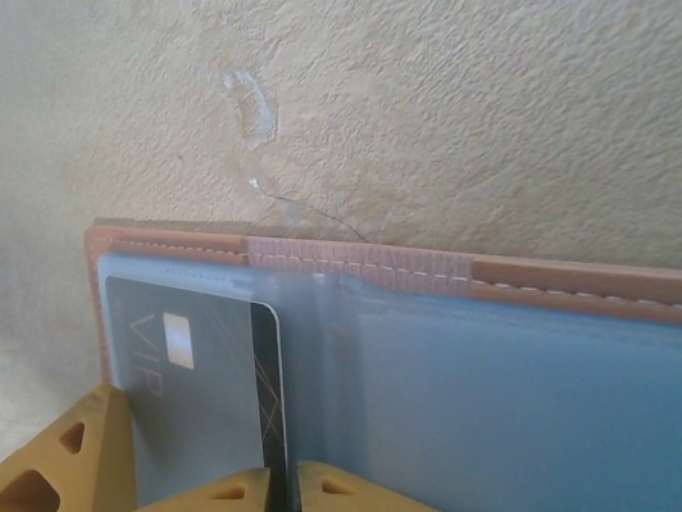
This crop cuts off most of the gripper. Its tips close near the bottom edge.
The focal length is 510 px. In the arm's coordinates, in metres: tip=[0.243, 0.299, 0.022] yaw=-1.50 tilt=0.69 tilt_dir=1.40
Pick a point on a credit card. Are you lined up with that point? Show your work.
Credit card: pixel (187, 411)
Going straight down, the gripper lands at: (320, 459)
Gap right in the image ≈ -0.029 m
Gap up in the image ≈ 0.006 m
Image right, in the arm's axes = (cos(yaw), sin(yaw)) = (cos(-1.50), sin(-1.50)) = (0.071, -0.997)
Image up, in the arm's axes = (-sin(yaw), cos(yaw)) = (0.997, 0.071)
Move = gap right × image right + gap up × image up = -0.029 × (0.071, -0.997) + 0.006 × (0.997, 0.071) = (0.004, 0.029) m
Goal = tip + move = (0.243, 0.299) + (0.004, 0.029) = (0.247, 0.328) m
Length of the move = √(0.004² + 0.029²) = 0.029 m
Lined up (within 0.02 m)? 0.029 ≥ 0.02, so no
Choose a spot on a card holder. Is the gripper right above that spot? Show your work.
Card holder: pixel (412, 270)
Going straight down, the gripper lands at: (320, 459)
Gap right in the image ≈ 0.017 m
Gap up in the image ≈ 0.043 m
Image right, in the arm's axes = (cos(yaw), sin(yaw)) = (cos(-1.50), sin(-1.50)) = (0.071, -0.997)
Image up, in the arm's axes = (-sin(yaw), cos(yaw)) = (0.997, 0.071)
Move = gap right × image right + gap up × image up = 0.017 × (0.071, -0.997) + 0.043 × (0.997, 0.071) = (0.044, -0.014) m
Goal = tip + move = (0.243, 0.299) + (0.044, -0.014) = (0.287, 0.285) m
Length of the move = √(0.044² + (-0.014)²) = 0.046 m
Lined up (within 0.02 m)? 0.046 ≥ 0.02, so no
